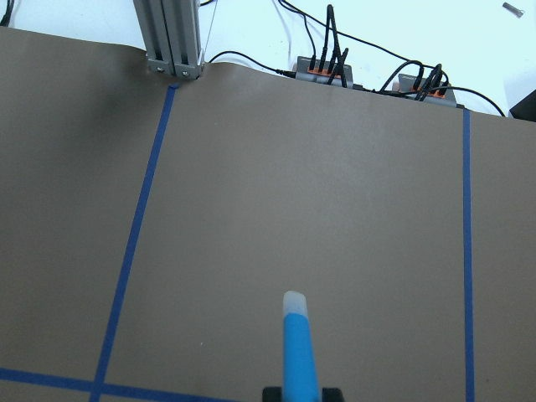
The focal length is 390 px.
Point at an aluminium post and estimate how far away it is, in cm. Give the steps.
Location: (172, 38)
Edge pixels: (143, 41), (199, 37)
Apparent size = √((199 - 143)² + (41 - 37)²) = 56 px
Actual size ≈ 6.8 cm
Distance = focal length · actual size / apparent size = 390 · 6.8 / 56 = 47.4 cm
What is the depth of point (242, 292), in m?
0.433
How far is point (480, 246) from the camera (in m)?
0.479
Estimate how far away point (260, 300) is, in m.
0.432
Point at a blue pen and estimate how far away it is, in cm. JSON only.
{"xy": [296, 351], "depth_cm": 17.2}
